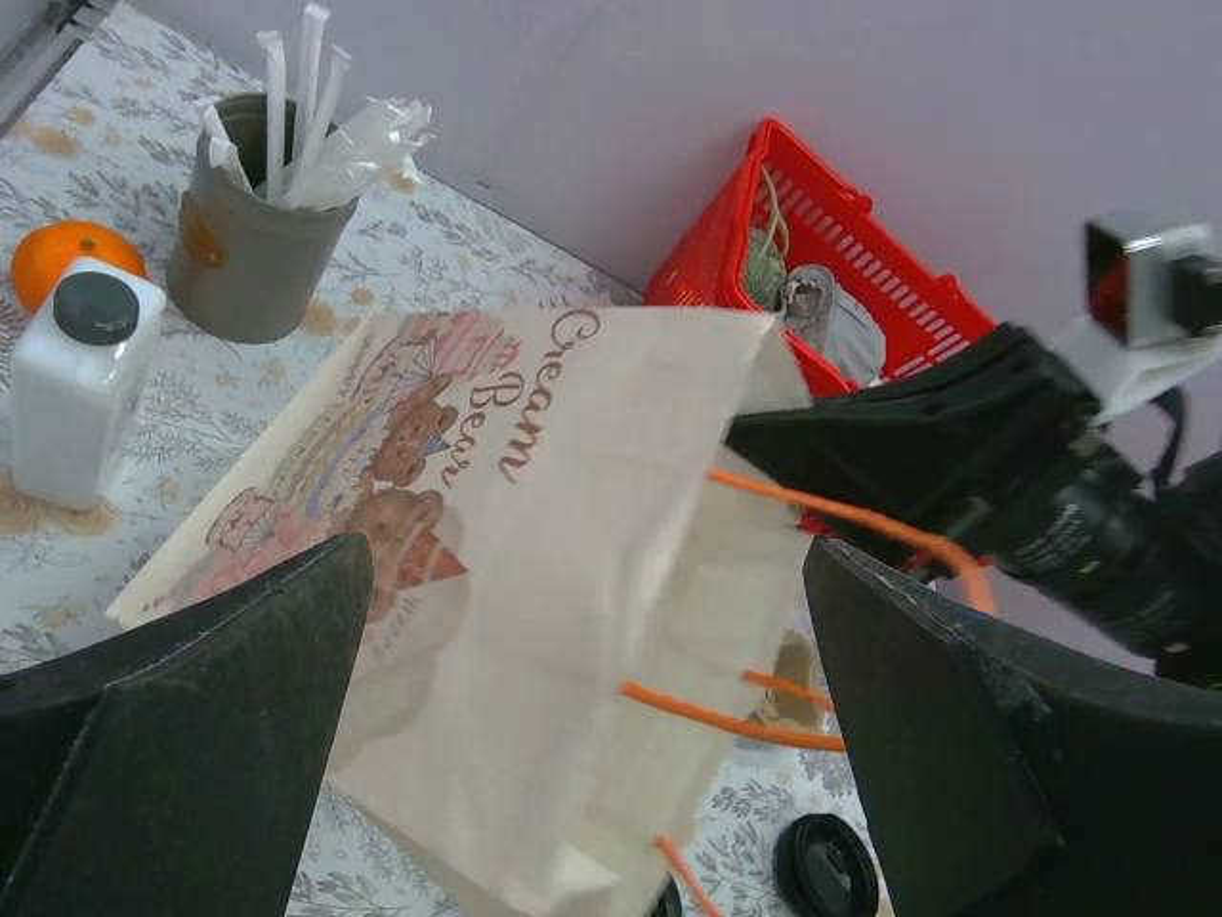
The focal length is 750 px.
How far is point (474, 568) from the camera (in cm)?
27.0
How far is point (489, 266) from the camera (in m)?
0.787
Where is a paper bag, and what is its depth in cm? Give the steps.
Location: (520, 457)
Endpoints: (350, 793), (752, 316)
Size in the image = √((752 - 350)² + (793 - 316)²) = 624 px
Actual size ≈ 21.8 cm
Depth = focal length × actual size / size in the image = 750 × 21.8 / 624 = 26.2 cm
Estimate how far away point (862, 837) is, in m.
0.732
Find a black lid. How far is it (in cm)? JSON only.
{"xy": [96, 306], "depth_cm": 35.9}
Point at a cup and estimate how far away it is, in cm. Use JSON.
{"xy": [249, 262], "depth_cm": 51.5}
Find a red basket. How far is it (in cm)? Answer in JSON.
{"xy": [927, 319], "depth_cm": 88.8}
